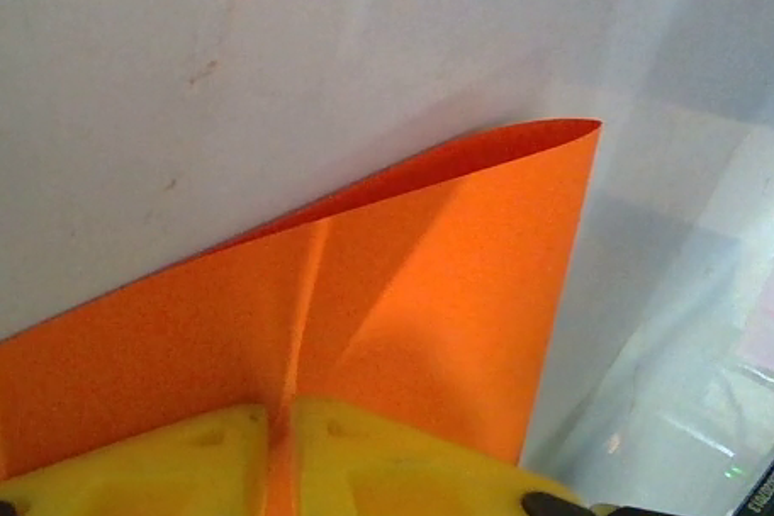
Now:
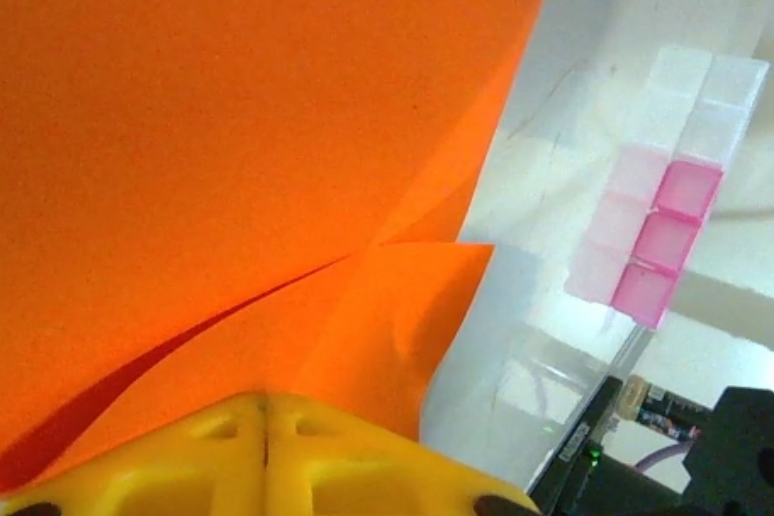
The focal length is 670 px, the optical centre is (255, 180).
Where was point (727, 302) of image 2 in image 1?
out of view
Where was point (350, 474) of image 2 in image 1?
moved
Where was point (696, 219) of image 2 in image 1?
out of view
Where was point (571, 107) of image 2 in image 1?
[649, 338]
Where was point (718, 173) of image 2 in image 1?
out of view
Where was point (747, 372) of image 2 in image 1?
out of view
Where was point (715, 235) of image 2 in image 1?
out of view
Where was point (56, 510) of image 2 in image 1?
on the gripper
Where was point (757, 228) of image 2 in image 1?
out of view
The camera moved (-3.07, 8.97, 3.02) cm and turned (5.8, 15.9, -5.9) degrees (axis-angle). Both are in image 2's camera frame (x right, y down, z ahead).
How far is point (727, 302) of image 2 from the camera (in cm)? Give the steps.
In image 1: out of view, so can't triangulate
Estimated depth ≈ 61.3 cm
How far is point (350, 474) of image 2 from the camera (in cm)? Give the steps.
In image 1: it moved, so can't triangulate
Estimated depth ≈ 7.2 cm
